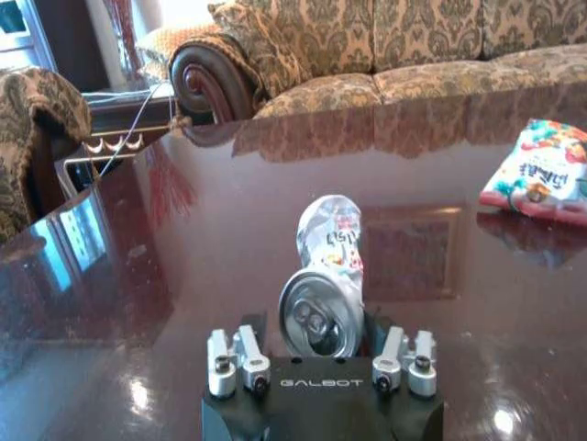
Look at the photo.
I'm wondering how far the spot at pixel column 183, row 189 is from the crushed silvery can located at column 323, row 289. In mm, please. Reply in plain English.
The spot at pixel column 183, row 189 lies at a distance from the crushed silvery can located at column 323, row 289 of about 383 millimeters.
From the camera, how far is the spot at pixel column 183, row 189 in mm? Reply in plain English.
The distance between the lens and the spot at pixel column 183, row 189 is 499 millimeters.
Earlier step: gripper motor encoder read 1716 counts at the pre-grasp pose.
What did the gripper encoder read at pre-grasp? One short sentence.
It read 1716 counts.
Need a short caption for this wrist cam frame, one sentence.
A gripper faces a crumpled drink can on a glossy dark table, with a sofa behind it.
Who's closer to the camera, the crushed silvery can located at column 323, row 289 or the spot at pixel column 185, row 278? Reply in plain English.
Checking the crushed silvery can located at column 323, row 289 against the spot at pixel column 185, row 278, the one with less depth is the crushed silvery can located at column 323, row 289.
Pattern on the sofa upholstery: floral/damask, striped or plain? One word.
Damask
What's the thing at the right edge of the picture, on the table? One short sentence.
It's a colourful snack or candy packet.
